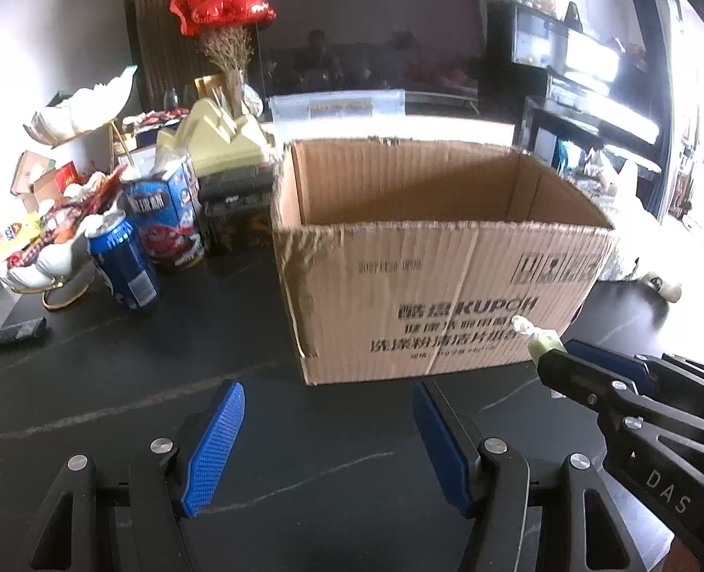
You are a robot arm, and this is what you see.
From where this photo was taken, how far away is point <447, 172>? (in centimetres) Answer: Estimated at 27.6 cm.
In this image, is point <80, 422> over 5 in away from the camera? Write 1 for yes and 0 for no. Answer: 1
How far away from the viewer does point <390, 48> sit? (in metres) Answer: Looks like 1.230 m.
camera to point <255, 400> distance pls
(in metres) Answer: The camera is 0.234 m from point <255, 400>.
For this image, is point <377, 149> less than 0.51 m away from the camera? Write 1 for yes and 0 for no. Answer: 1
